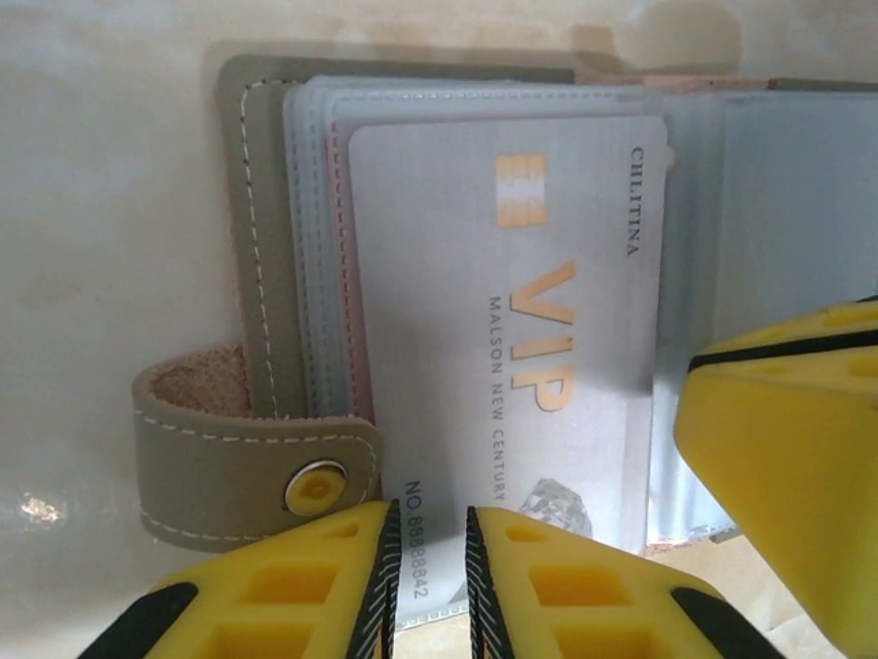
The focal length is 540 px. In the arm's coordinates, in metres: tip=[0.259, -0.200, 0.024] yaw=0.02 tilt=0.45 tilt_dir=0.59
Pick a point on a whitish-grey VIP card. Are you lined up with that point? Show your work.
Whitish-grey VIP card: pixel (511, 234)
Going straight down, the gripper lands at: (427, 521)
Offset right in the image ~ 0.014 m
Offset up in the image ~ 0.051 m
Image right, in the arm's axes = (cos(yaw), sin(yaw)) = (cos(0.02), sin(0.02)) = (1.000, 0.020)
Image up, in the arm's axes = (-sin(yaw), cos(yaw)) = (-0.020, 1.000)
Move = offset right * image right + offset up * image up = 0.014 * (1.000, 0.020) + 0.051 * (-0.020, 1.000) = (0.013, 0.051) m
Target = tip + move = (0.259, -0.200) + (0.013, 0.051) = (0.272, -0.149) m
Distance to move = sqrt(0.013**2 + 0.051**2) = 0.053 m
Lined up (within 0.02 m)? 0.053 >= 0.02, so no
